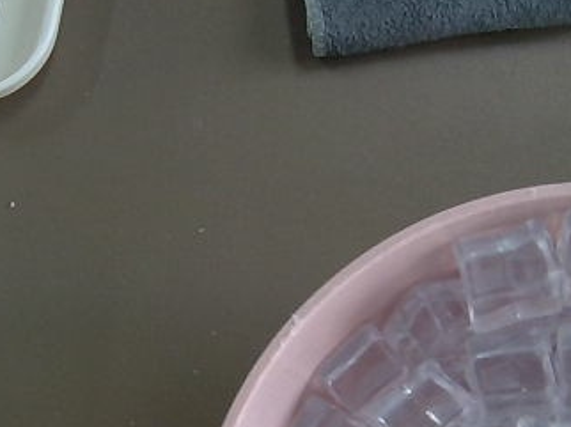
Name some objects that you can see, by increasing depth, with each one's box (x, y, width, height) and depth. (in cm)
- clear plastic ice cube: [454, 220, 108, 113], 21.8 cm
- clear plastic ice cube: [466, 328, 91, 92], 22.8 cm
- clear plastic ice cube: [314, 324, 90, 87], 23.8 cm

